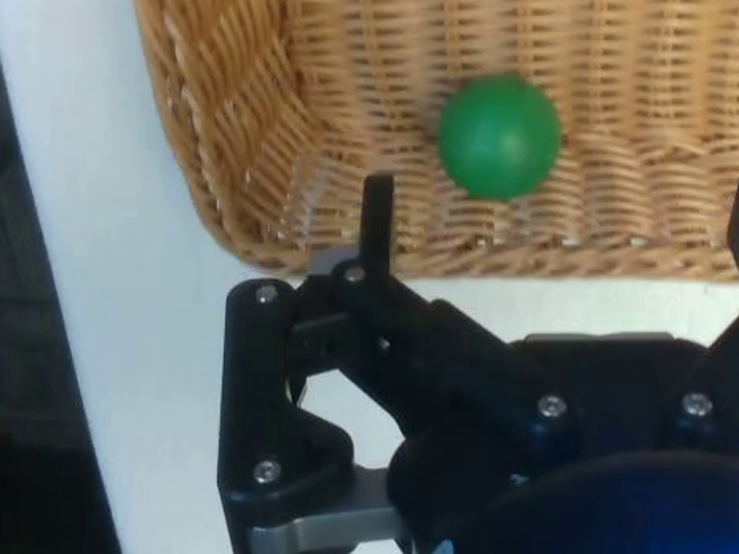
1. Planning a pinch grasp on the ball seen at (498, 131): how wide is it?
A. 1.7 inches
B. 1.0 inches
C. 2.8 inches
A
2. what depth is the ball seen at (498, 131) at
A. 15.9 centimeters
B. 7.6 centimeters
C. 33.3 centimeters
C
